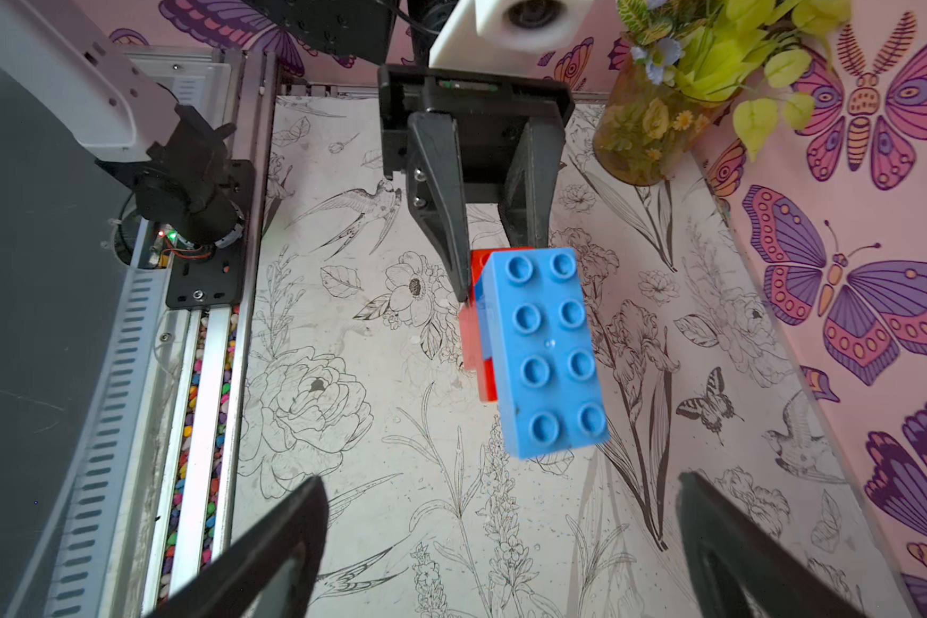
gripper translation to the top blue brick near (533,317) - Right by 0.010 meters, up by 0.028 meters, forward by 0.040 meters.
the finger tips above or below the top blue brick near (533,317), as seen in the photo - Below.
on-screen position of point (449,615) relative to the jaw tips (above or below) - Below.
